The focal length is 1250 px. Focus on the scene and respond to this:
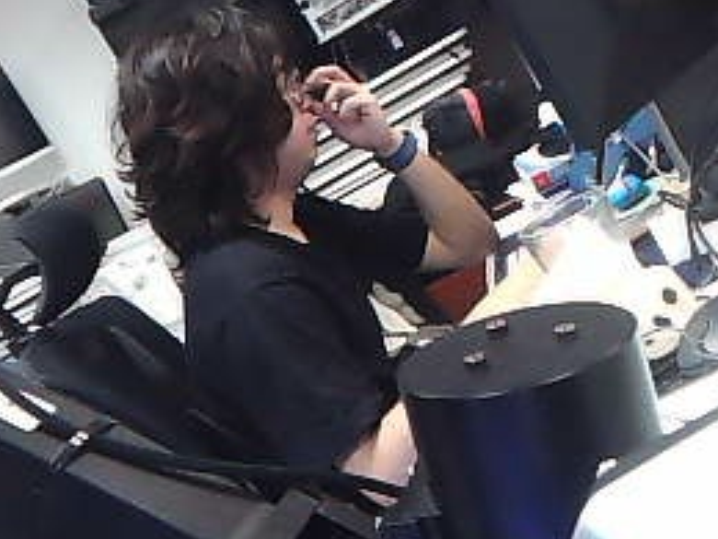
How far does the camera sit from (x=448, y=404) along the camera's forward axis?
29.6cm

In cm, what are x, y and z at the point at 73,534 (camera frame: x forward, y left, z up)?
(36.0, 8.2, -7.6)

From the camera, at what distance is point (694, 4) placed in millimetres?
1135

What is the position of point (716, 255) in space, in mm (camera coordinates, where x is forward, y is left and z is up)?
(1294, -367, 14)

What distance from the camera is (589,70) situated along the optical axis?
98.6cm

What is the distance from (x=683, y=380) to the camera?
3.403 feet

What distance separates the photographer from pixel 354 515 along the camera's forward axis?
38.4 cm

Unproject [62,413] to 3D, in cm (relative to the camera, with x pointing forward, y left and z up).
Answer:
(39.2, 9.3, -4.5)

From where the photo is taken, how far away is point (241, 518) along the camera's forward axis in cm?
36.5

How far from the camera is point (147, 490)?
36.2cm

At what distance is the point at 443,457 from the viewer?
1.000 ft

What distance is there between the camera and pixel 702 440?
0.216 m
